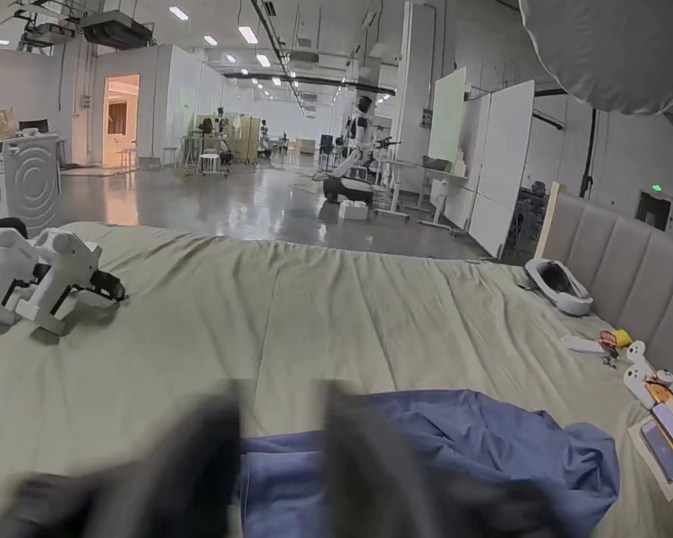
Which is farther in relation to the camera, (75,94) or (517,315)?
(75,94)

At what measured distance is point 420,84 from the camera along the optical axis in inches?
195.31

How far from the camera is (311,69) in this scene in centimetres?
613.7

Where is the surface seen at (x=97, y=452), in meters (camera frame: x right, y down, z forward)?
(-0.271, 0.230, 0.237)

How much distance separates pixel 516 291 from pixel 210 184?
469.4 centimetres

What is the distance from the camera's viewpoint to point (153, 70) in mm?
4773

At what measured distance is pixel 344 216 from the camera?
347.6 cm

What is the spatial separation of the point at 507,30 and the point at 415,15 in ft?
8.01

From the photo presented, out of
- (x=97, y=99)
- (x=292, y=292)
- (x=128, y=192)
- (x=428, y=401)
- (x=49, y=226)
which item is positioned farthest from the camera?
(x=97, y=99)

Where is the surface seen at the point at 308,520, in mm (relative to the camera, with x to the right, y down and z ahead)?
(-17, 263, 243)

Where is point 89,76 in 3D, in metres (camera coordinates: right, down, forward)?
(-5.398, -4.427, 4.232)

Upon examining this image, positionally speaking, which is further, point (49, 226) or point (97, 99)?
point (97, 99)

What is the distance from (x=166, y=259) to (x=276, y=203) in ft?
10.53

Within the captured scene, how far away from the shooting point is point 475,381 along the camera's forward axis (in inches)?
19.78

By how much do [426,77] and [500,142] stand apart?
3.18 meters

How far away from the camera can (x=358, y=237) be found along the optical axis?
9.601ft

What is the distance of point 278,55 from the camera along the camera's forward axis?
585.2cm

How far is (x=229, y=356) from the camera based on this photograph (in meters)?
0.46

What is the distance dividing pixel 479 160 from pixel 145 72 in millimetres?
6756

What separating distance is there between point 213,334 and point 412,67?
6.12 meters

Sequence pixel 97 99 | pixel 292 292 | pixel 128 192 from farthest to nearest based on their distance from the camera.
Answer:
pixel 97 99 > pixel 128 192 > pixel 292 292

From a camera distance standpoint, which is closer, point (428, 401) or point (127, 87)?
point (428, 401)

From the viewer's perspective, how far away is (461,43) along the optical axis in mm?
4929
